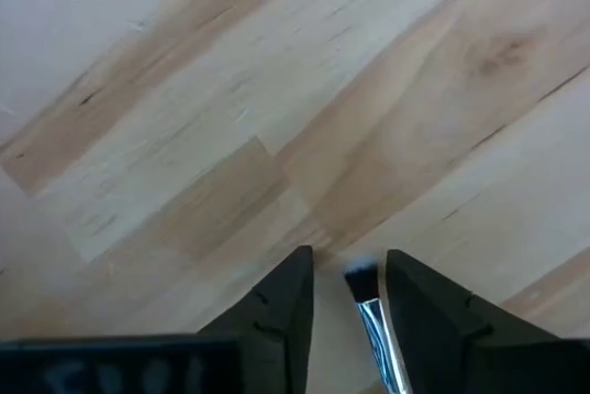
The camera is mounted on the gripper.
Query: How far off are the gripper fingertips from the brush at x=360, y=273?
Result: 0.8 cm away.
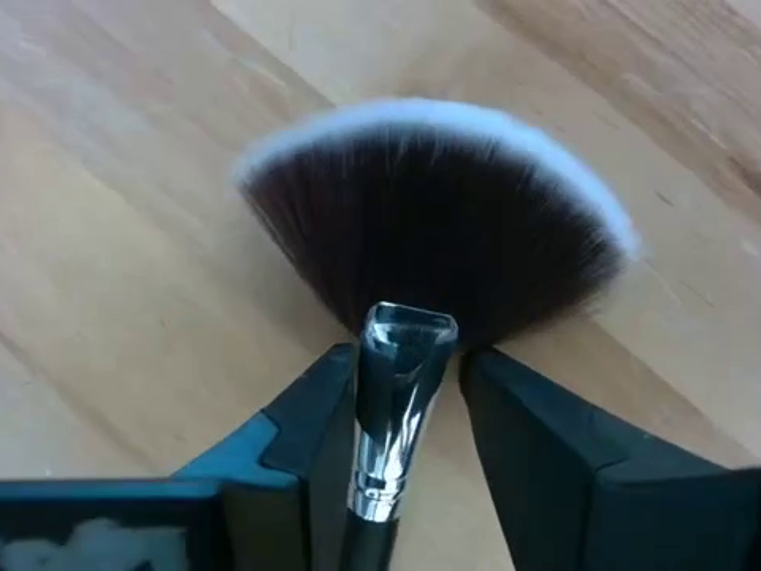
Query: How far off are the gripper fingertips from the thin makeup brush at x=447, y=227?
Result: 3.4 cm away.
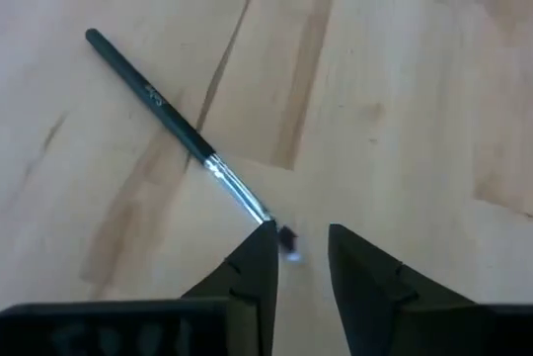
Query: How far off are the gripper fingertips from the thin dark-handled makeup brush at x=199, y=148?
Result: 6.0 cm away.
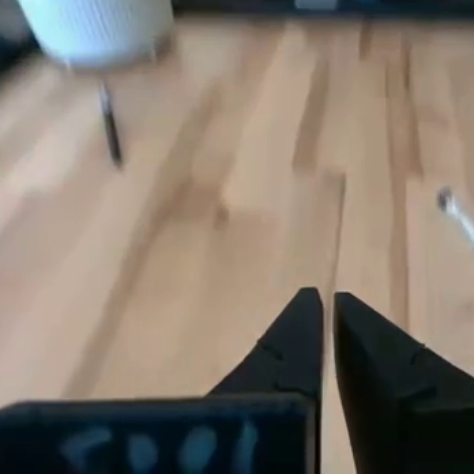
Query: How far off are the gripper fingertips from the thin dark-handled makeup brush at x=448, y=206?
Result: 22.6 cm away.
